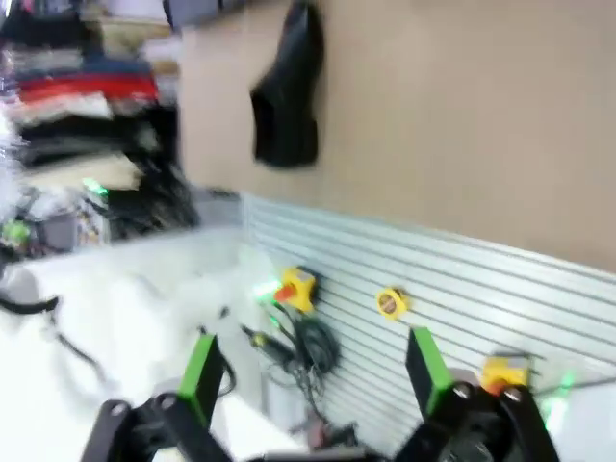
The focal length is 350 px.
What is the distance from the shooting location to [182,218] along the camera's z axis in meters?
3.12

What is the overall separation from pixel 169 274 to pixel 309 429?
125.7cm

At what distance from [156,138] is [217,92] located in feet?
3.59

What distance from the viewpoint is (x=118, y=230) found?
3.10m

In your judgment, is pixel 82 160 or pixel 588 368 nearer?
pixel 588 368

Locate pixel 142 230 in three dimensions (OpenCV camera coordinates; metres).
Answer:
(-1.646, -0.072, 3.253)

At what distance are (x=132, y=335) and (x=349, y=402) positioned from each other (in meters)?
0.54

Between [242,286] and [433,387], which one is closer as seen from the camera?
[433,387]

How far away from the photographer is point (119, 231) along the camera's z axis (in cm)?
309.9

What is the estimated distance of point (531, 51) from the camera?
0.28 meters

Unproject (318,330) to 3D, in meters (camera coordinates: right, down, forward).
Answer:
(0.026, 0.222, 0.816)

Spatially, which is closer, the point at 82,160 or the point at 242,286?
the point at 242,286

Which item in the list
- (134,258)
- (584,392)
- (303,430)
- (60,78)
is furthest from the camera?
(134,258)

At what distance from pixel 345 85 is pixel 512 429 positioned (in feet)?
1.59

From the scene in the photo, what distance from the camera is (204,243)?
1.98 meters

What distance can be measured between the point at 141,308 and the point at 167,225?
2.80 metres

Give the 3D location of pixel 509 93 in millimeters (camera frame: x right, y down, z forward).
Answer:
(223, -158, 318)

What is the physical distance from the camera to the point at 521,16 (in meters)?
0.28

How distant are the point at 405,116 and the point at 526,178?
17.3 cm

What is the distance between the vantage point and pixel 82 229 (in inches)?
120.90

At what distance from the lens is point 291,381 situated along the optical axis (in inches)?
36.79

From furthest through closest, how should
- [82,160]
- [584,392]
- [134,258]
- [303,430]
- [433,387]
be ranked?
[134,258], [82,160], [303,430], [584,392], [433,387]

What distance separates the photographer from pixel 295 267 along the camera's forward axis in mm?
852
